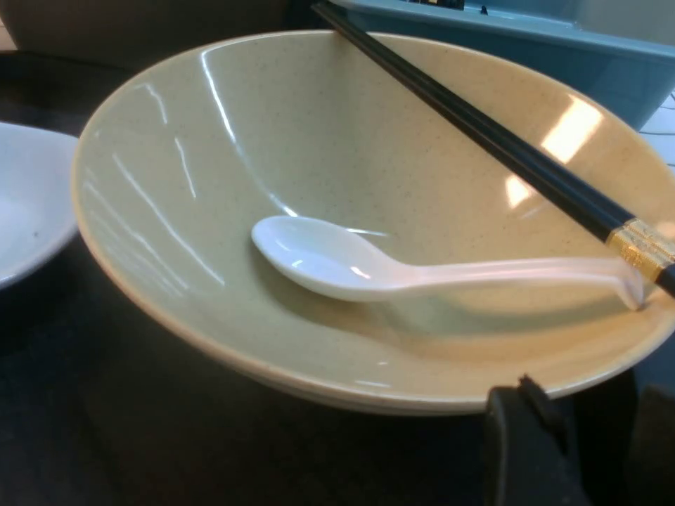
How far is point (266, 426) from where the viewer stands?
9.93 inches

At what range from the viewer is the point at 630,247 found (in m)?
0.18

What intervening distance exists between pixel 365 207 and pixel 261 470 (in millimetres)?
147

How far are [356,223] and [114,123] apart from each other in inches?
4.96

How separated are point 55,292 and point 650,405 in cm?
26.6

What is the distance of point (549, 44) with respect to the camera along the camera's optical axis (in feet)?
1.11

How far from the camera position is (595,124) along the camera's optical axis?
10.77 inches

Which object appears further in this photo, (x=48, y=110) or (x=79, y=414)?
(x=48, y=110)

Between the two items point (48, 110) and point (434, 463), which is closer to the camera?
point (434, 463)

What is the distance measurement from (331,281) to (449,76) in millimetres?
125

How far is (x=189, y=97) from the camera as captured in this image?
30.1 cm

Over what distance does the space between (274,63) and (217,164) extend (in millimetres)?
59

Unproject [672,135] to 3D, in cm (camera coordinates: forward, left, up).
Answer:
(44.8, -23.6, 8.2)

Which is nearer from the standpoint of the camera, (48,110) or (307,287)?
(307,287)

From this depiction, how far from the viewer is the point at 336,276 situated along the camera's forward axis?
27.6 centimetres

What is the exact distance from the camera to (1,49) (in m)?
0.44

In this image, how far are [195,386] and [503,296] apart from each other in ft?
0.44

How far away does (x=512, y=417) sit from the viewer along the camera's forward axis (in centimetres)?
9.5

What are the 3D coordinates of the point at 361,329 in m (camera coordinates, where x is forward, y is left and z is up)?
(0.273, -0.010, -0.033)

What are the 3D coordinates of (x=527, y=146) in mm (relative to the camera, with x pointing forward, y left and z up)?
(229, -68, 38)

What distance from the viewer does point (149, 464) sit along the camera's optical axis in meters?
0.24
